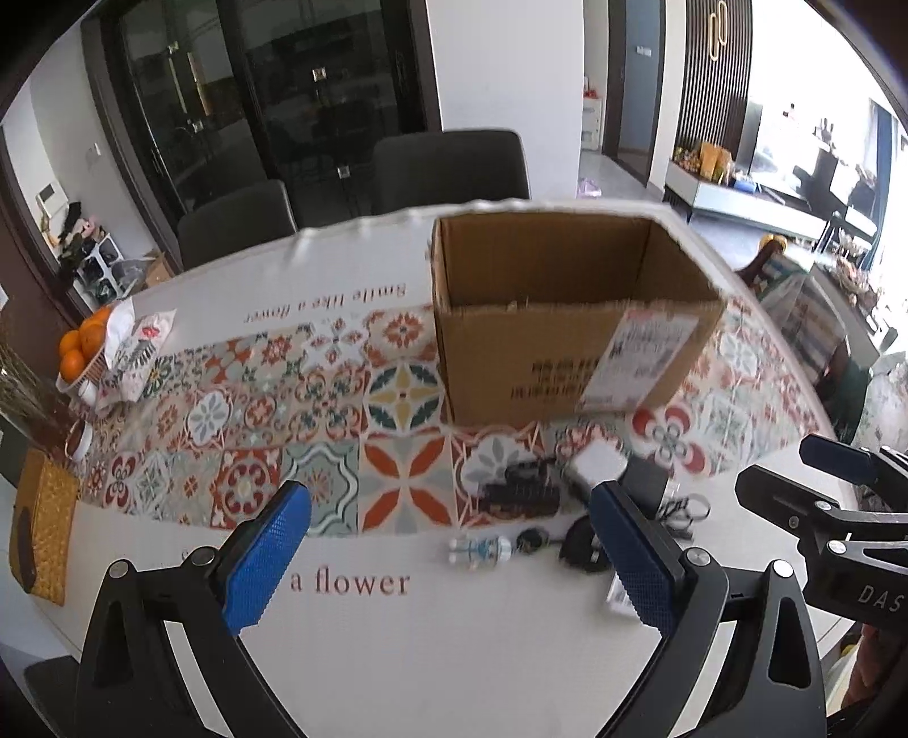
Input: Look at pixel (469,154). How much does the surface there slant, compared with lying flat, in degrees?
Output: 64
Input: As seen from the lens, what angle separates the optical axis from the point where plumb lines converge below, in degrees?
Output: 38
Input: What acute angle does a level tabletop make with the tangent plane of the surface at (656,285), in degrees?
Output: 89
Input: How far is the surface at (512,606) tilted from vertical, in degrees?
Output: 90
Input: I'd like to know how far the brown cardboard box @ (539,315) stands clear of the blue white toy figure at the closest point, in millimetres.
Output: 107
